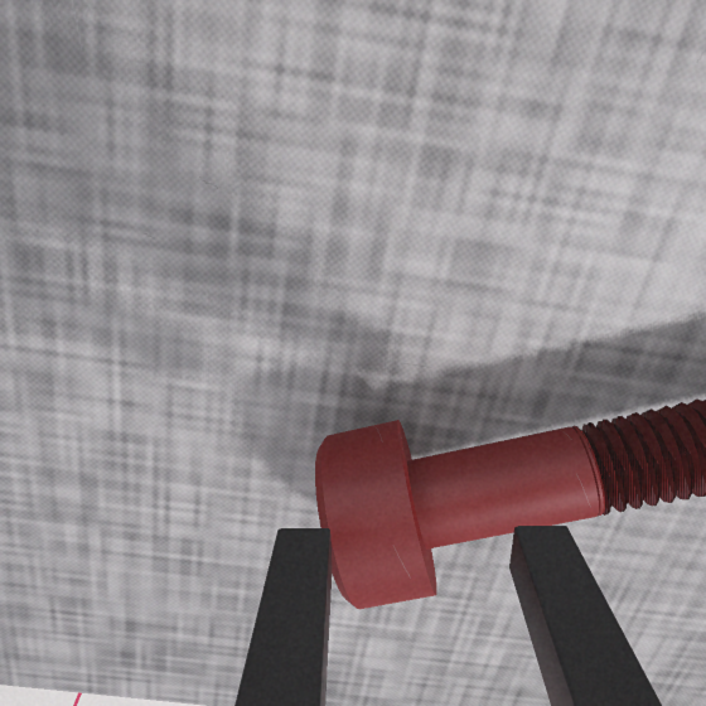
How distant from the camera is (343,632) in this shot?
17.7 centimetres

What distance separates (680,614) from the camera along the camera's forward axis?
17.4 centimetres

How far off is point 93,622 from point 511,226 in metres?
0.162

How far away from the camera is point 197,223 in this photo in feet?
0.400

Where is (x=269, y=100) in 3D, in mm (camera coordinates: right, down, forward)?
(-16, -48, 111)

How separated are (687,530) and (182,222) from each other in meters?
0.151

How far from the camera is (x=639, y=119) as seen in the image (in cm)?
11.3

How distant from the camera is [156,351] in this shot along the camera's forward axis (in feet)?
0.443

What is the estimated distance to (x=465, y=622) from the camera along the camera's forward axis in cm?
17.5

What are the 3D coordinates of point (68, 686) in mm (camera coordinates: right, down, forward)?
(-91, 107, 189)

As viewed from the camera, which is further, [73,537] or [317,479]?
[73,537]

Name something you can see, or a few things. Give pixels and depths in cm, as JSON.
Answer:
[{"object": "bolt", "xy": [489, 491], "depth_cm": 11.9}]

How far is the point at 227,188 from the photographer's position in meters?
0.119

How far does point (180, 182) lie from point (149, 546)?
0.329 ft

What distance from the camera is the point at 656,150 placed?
0.115 m

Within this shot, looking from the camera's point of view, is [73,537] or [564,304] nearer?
[564,304]

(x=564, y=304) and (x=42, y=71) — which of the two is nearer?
(x=42, y=71)

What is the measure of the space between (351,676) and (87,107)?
0.570 ft
